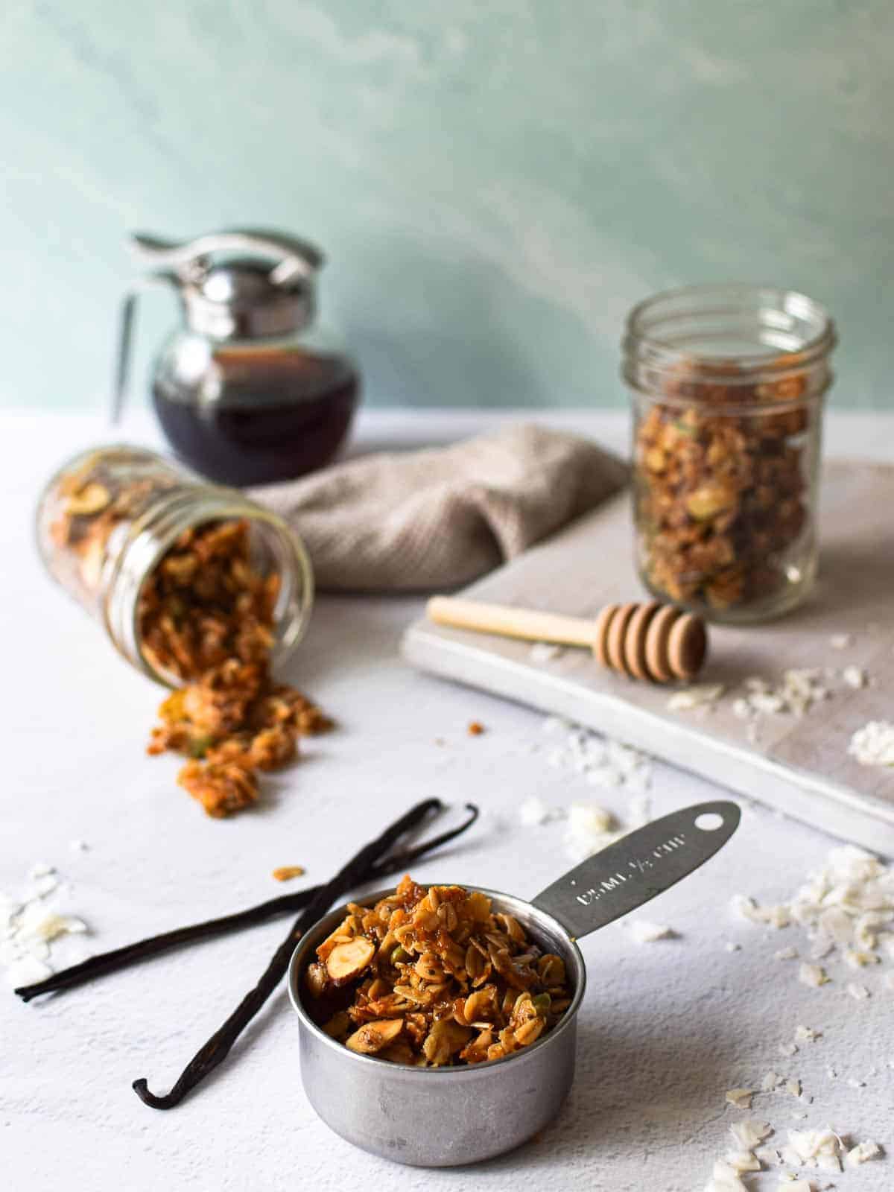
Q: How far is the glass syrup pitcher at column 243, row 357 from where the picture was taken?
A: around 99.9 cm
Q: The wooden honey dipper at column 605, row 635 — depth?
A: around 82.8 cm
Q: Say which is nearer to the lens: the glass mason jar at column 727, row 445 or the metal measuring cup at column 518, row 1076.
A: the metal measuring cup
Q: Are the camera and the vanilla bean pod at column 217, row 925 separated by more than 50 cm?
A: yes
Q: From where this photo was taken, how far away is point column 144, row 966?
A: around 72.3 cm
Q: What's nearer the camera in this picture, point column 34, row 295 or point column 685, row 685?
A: point column 685, row 685
